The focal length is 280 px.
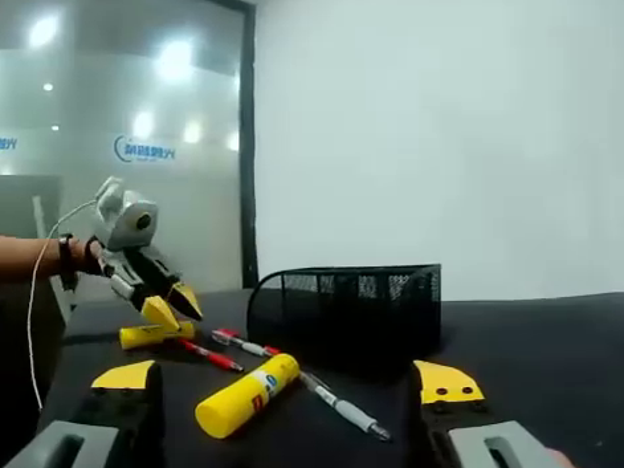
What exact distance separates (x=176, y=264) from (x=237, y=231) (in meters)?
0.29

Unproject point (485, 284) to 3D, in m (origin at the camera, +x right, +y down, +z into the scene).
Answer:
(0.374, 0.105, 0.511)

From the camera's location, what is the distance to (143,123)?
86.9 cm

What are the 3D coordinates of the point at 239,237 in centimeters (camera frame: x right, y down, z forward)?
(-29.9, 1.6, 112.7)

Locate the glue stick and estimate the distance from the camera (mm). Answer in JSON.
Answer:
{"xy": [248, 395], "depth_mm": 169}

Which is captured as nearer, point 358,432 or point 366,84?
point 358,432

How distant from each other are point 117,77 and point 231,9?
814mm

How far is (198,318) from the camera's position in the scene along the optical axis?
308 millimetres

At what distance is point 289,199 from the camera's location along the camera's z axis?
98.0 centimetres

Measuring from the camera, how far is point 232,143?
1.13 m

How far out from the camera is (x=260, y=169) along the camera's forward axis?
1118mm

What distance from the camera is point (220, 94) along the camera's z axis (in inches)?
43.53

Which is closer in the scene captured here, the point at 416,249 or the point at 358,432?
the point at 358,432

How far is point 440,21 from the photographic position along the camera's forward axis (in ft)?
1.74

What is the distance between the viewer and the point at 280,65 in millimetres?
1031

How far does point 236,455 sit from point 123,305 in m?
0.70

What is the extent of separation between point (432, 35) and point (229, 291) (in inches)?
41.83

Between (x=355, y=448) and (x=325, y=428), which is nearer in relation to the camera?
(x=355, y=448)
